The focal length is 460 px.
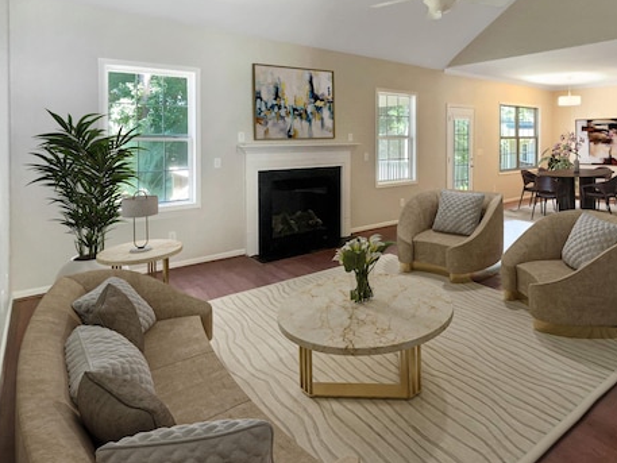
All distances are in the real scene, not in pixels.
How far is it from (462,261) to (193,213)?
316 centimetres

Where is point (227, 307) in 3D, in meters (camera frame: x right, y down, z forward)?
(-0.70, 0.67, 4.15)

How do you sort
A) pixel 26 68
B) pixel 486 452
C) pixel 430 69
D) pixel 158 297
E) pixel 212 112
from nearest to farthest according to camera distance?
pixel 486 452
pixel 158 297
pixel 26 68
pixel 212 112
pixel 430 69

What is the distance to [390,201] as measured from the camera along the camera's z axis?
7.66 m

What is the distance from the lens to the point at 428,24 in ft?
21.6

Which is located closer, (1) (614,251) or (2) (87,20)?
(1) (614,251)

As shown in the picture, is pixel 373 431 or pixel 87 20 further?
pixel 87 20

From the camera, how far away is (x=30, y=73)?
460 centimetres

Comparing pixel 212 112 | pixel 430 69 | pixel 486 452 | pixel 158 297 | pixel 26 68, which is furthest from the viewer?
pixel 430 69

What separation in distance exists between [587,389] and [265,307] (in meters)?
2.57

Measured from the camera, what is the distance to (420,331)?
2349mm

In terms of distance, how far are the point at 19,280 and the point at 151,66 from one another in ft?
8.34

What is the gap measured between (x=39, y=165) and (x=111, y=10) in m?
1.77

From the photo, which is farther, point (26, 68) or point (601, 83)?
point (601, 83)

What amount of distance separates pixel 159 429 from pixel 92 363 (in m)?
0.59

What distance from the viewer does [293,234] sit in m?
6.31

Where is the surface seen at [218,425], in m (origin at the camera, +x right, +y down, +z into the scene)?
(-0.22, 0.49, 1.18)

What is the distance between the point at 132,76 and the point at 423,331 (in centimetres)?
438

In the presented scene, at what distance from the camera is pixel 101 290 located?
234 centimetres

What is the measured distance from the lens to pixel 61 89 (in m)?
4.75

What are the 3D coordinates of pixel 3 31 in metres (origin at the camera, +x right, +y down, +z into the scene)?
(-2.42, -1.59, 4.00)

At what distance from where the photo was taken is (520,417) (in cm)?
225

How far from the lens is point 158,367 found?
216cm
